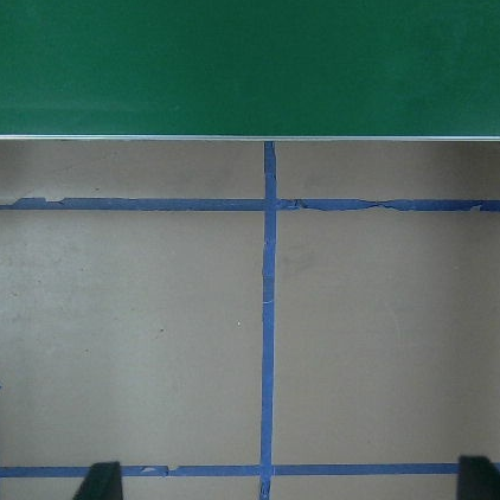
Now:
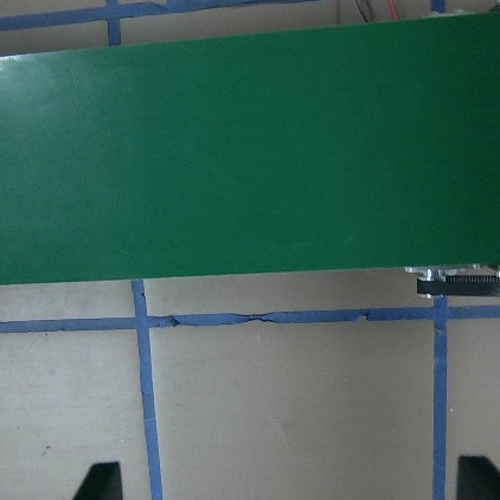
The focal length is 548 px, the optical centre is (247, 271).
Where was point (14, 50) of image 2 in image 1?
out of view
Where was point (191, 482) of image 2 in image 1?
[302, 367]
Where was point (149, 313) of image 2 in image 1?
[279, 195]
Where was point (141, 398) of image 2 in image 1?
[262, 281]
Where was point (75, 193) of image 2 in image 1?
[258, 49]
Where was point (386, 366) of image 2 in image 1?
[493, 254]
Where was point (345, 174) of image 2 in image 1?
out of view
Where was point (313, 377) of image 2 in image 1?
[427, 263]
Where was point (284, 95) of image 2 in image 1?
out of view
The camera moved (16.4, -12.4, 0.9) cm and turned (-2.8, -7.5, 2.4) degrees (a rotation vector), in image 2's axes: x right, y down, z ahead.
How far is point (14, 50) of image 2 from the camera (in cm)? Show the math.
Same point in image 1: out of view, so can't triangulate
Depth ≈ 41.7 cm
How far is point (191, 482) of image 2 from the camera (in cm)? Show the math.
Same point in image 1: (302, 367)
Lens distortion: small
Corrected for the turn = (302, 367) rotated by (2.8, 7.5, -2.4) degrees = (379, 337)
Parallax in x = 379 − 191 = 188 px
Pixels from centre = 379 − 247 = 132 px
Depth = (focal length × move right − pixels from centre × move ahead) ÷ parallax = (548 × 16.4 − 132 × 0.9) ÷ 188 = (8987.2 − 118.8) ÷ 188 = 8868.4 ÷ 188 = 47.2 cm
